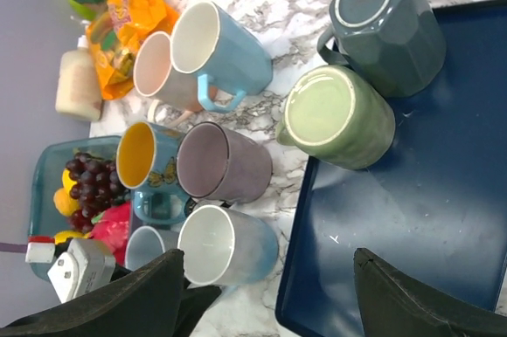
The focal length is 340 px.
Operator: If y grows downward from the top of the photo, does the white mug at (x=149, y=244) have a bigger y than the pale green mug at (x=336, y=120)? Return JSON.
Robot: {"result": "yes"}
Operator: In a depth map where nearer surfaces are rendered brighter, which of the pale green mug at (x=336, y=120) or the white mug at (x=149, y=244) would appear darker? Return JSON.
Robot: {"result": "the white mug"}
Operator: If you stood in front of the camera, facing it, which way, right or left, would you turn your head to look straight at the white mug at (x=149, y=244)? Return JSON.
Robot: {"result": "right"}
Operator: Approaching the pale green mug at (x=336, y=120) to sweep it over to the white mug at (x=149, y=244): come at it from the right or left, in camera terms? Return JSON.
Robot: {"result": "right"}
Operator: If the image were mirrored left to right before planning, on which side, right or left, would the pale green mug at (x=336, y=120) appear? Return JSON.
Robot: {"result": "left"}
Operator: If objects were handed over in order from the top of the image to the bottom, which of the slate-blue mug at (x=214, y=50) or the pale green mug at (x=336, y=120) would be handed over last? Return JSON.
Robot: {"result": "the pale green mug"}
